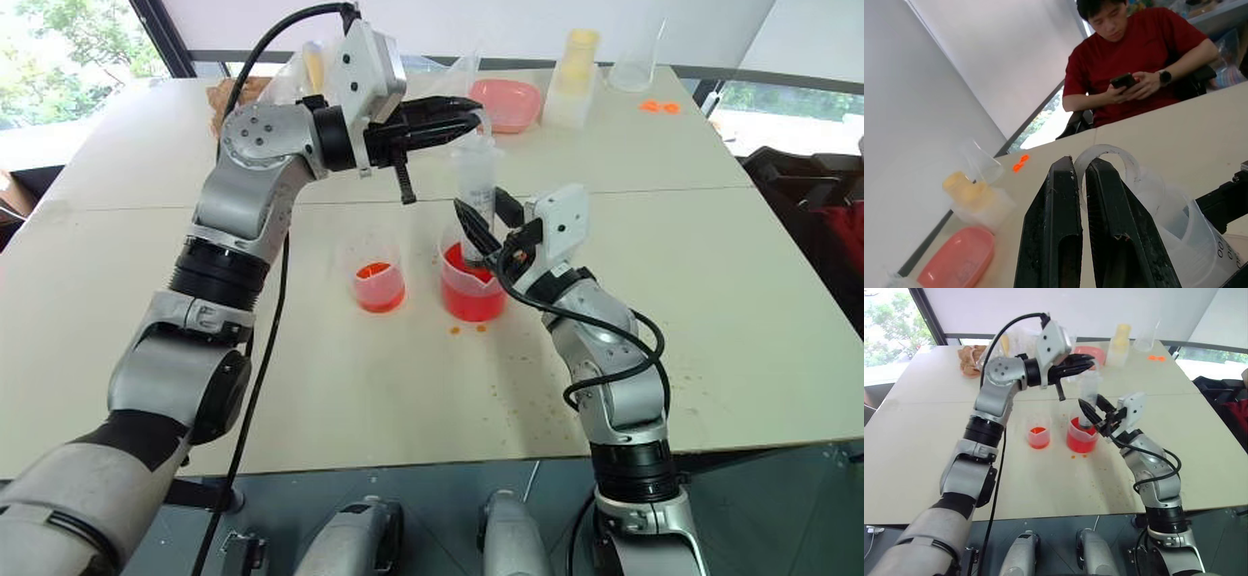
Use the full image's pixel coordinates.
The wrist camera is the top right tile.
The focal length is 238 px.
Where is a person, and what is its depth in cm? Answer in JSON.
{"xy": [1134, 56], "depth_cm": 98.3}
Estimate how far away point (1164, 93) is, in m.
0.945
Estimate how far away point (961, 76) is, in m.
0.923
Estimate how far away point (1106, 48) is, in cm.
102.7
